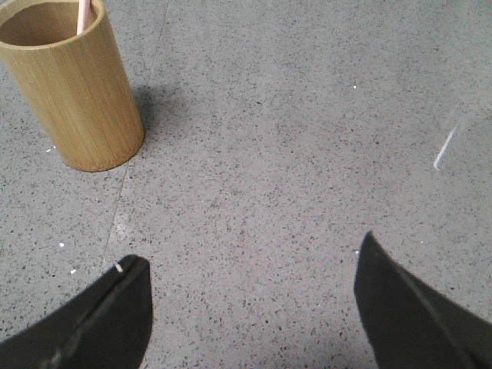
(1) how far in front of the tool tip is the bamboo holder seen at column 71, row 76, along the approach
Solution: Counting only the direction the gripper points, the bamboo holder seen at column 71, row 76 is ahead of the jaw tips by 7.0 inches.
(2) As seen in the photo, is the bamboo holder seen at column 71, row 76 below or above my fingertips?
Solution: The bamboo holder seen at column 71, row 76 appears above the fingertips in the photo.
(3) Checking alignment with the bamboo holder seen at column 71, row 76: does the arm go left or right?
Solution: For alignment with the bamboo holder seen at column 71, row 76, the direction of travel is left.
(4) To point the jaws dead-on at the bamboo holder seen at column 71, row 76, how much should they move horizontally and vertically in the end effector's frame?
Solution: The alignment correction needed for the bamboo holder seen at column 71, row 76 in gripper coordinates is 5.0 inches left and 1.6 inches up.
